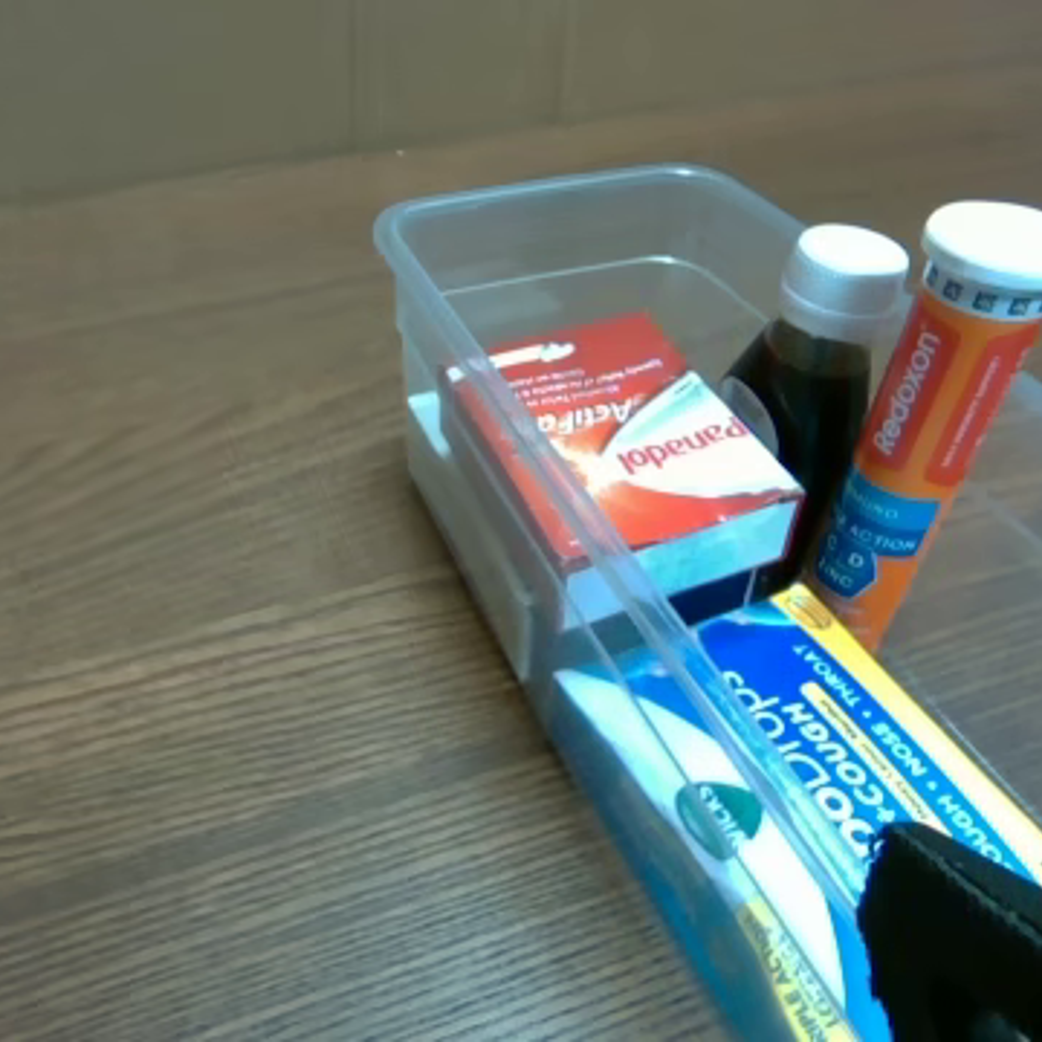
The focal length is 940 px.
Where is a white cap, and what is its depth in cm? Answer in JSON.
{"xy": [849, 261], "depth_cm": 24.7}
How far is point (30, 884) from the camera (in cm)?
24.1
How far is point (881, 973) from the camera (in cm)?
9.2
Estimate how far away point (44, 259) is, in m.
0.494
